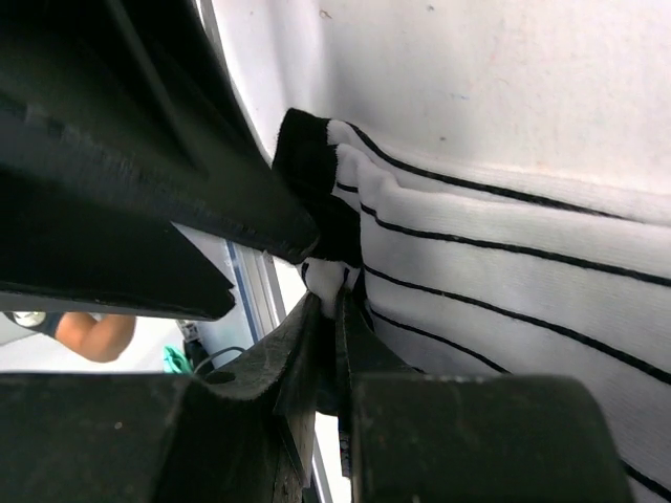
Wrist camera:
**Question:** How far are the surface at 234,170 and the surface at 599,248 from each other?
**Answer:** 3.1 in

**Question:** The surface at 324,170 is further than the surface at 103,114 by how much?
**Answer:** 2.4 in

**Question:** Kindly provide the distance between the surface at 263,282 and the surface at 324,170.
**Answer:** 6.2 in

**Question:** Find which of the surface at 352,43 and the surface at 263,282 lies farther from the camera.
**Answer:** the surface at 263,282

